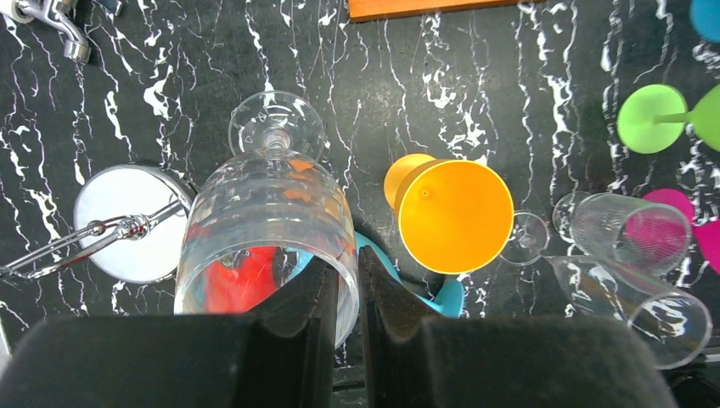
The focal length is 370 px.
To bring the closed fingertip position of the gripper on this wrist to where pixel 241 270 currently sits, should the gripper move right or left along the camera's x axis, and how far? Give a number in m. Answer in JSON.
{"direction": "left", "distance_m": 0.042}

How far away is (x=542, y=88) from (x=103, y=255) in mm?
531

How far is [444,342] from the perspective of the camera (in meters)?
0.033

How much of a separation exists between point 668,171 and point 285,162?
1.567ft

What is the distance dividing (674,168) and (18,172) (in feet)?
2.501

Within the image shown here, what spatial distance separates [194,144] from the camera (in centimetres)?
41.6

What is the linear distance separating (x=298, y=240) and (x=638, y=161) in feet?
1.515

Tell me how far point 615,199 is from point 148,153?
0.496m

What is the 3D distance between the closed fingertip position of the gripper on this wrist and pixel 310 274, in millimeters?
44

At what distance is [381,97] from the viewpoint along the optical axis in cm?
40.5

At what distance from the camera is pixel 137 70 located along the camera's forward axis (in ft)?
1.313

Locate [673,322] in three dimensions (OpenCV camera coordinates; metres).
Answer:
(0.210, 0.075, 0.237)

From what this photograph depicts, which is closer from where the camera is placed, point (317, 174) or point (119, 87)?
point (317, 174)

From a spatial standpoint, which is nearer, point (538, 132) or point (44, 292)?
point (538, 132)

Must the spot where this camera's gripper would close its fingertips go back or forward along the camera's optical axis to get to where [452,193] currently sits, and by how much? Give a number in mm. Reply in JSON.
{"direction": "forward", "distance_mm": 165}

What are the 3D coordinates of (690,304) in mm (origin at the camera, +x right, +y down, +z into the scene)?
(211, 61, 227)

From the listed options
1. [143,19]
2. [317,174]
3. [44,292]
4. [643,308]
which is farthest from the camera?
[44,292]

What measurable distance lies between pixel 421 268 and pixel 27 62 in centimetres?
50.0

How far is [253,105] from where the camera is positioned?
0.407 metres

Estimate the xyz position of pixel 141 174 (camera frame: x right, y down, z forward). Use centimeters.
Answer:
(-23.4, -3.6, 40.2)

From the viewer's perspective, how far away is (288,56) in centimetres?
39.7

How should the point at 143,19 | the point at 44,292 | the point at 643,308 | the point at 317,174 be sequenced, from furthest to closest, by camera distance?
the point at 44,292 → the point at 143,19 → the point at 643,308 → the point at 317,174

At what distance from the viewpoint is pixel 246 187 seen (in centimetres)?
13.2

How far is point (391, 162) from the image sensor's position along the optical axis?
1.375 ft

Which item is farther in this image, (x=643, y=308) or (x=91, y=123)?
(x=91, y=123)

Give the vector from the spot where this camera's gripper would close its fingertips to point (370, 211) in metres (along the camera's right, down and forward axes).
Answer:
(0.023, -0.013, 0.281)

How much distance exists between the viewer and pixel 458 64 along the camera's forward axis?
39.8 centimetres
